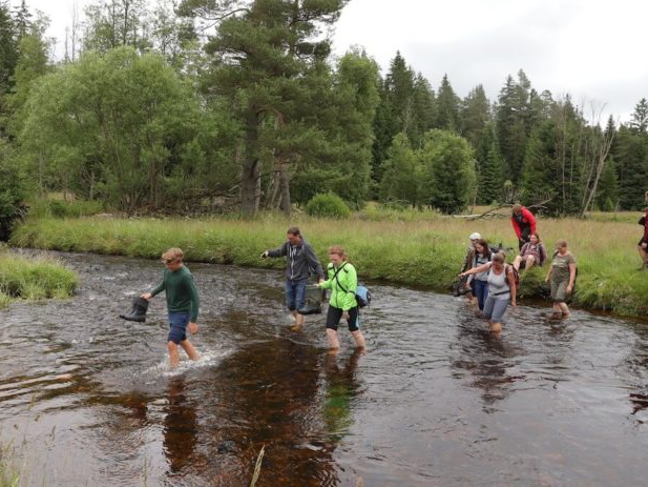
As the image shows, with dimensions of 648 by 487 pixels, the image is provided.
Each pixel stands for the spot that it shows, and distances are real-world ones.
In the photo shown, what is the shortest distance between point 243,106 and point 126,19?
721 inches

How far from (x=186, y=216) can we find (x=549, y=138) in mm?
44207

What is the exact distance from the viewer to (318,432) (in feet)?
21.7

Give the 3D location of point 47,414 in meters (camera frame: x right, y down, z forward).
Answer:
(-3.31, 2.05, 6.67)

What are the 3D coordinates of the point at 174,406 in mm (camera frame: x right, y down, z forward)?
(-1897, 2068, 7176)

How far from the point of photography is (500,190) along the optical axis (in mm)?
75604

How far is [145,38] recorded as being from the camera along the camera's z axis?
1641 inches

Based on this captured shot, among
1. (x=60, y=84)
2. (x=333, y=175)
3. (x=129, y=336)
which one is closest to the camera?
(x=129, y=336)

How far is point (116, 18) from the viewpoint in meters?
41.1

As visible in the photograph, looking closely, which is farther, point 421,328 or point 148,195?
point 148,195

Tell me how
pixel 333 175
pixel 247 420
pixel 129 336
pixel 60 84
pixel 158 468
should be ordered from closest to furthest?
pixel 158 468 < pixel 247 420 < pixel 129 336 < pixel 60 84 < pixel 333 175

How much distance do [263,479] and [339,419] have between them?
5.92ft

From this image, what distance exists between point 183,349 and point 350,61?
37491 mm

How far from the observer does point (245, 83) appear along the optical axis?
27489 millimetres

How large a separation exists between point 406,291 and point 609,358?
680 centimetres

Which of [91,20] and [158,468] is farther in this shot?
[91,20]

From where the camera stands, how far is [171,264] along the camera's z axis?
27.7 ft

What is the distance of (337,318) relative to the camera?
9.97 metres

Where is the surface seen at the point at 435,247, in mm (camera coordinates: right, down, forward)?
(3542, 135, 18731)

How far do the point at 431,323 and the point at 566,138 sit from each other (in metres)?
57.7

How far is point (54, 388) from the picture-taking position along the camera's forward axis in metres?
7.57

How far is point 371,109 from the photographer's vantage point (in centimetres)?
4521

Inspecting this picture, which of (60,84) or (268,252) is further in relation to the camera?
(60,84)
